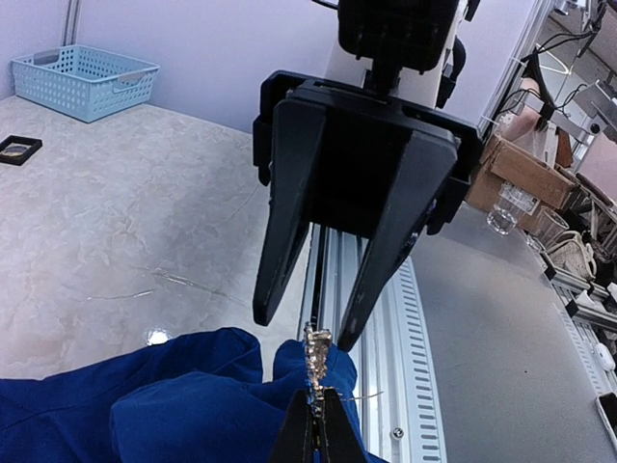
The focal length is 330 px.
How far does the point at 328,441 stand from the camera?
0.07 metres

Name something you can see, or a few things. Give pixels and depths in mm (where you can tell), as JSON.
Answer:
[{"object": "brooch", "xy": [316, 356], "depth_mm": 87}, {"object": "garment", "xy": [145, 405]}, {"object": "slotted metal rail", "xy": [405, 338], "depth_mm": 350}]

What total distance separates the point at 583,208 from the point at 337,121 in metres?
4.20

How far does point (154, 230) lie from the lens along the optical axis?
36.0 cm

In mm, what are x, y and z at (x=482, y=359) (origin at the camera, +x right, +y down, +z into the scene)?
(213, 159, 355)

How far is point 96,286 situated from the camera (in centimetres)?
27.2

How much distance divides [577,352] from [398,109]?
1.851 ft

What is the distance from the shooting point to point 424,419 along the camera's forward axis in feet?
0.89

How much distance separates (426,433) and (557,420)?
0.714ft

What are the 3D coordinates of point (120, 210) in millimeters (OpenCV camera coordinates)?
(-225, -22, 364)

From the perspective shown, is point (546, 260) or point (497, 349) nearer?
point (497, 349)

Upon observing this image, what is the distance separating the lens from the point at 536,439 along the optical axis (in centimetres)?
26.9

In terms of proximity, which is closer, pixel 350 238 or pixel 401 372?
pixel 401 372

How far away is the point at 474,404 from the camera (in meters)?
0.30

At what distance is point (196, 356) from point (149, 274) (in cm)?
10.8

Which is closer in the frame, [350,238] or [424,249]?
[350,238]

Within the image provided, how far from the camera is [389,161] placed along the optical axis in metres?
0.14

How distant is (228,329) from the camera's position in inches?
10.77
